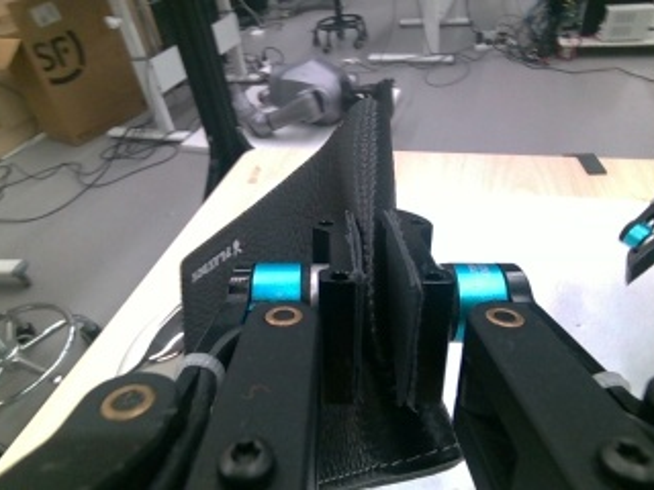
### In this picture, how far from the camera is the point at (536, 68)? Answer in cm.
That's 233.9 centimeters.

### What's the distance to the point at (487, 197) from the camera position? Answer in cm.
47.6 centimeters from the camera.

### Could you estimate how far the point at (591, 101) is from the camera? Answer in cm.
The point at (591, 101) sits about 200.2 centimeters away.

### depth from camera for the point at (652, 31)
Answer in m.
2.296 meters, roughly.

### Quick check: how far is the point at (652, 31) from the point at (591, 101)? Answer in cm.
Straight line: 74.2 centimeters.

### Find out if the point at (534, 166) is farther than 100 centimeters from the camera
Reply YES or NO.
NO

